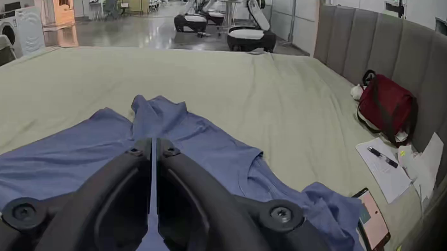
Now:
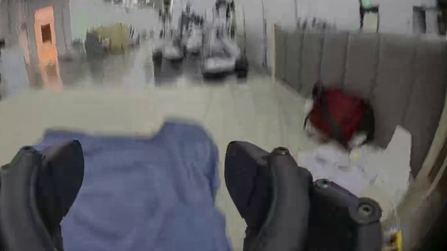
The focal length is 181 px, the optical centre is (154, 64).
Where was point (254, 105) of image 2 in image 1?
[302, 83]
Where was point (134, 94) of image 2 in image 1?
[165, 58]
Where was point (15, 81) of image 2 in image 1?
[30, 41]
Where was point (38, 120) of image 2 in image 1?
[54, 84]
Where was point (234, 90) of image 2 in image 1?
[277, 64]
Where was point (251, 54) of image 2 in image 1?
[277, 29]
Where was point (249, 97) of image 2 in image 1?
[295, 73]
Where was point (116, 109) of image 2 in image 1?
[148, 74]
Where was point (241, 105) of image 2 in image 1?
[288, 81]
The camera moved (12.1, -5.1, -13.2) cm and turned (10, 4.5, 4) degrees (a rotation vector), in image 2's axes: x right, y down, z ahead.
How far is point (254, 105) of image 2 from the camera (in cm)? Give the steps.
Match in image 1: (302, 83)
Lens distortion: too large to triangulate
Depth ≈ 78.8 cm
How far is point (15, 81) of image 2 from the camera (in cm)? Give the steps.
Match in image 1: (30, 41)
Lens distortion: too large to triangulate
Depth ≈ 250.2 cm
